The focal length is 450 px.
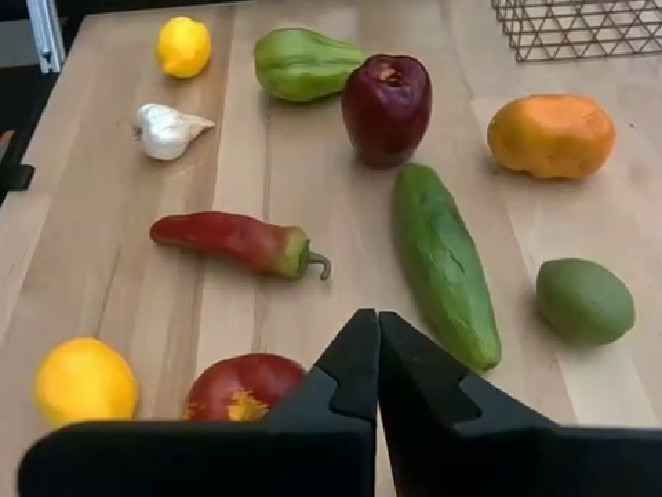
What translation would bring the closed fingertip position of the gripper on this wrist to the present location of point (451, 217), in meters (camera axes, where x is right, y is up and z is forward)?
(0.069, 0.040, 0.192)

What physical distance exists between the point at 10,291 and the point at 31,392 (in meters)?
0.087

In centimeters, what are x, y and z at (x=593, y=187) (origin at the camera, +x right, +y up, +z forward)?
(21.1, 4.9, 35.4)

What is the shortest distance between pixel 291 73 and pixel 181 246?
18.0 cm

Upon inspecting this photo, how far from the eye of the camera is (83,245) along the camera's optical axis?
0.354 metres

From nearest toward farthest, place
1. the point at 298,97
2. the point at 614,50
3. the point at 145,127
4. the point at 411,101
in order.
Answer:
the point at 411,101, the point at 145,127, the point at 298,97, the point at 614,50

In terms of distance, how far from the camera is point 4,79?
1.888m

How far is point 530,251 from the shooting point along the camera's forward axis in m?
0.325

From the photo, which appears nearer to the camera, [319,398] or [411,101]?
[319,398]

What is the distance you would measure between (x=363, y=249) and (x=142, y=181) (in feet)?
0.659

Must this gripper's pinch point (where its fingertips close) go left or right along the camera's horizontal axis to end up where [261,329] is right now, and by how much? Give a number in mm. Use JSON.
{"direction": "left", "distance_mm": 60}

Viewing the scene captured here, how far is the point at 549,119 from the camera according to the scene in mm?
318

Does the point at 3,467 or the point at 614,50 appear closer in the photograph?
the point at 3,467

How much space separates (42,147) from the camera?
0.418 meters

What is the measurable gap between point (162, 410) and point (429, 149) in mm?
287

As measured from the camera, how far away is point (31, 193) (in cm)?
38.8

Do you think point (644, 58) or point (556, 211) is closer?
point (556, 211)

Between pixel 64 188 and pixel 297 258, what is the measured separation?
23.1 centimetres

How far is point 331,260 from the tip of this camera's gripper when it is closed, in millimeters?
225

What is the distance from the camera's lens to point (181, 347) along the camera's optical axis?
30.2cm

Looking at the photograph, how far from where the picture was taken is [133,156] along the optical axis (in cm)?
40.4

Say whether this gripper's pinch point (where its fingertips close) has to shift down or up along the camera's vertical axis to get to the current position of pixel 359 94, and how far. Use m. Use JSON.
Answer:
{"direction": "up", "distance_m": 0.131}

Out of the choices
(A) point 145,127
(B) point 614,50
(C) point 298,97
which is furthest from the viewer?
(B) point 614,50

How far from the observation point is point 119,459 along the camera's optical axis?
0.036 meters

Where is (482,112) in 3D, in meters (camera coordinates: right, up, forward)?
(0.139, 0.125, 0.408)

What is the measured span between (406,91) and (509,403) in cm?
29.0

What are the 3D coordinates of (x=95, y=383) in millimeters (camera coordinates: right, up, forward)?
(-130, -75, 249)
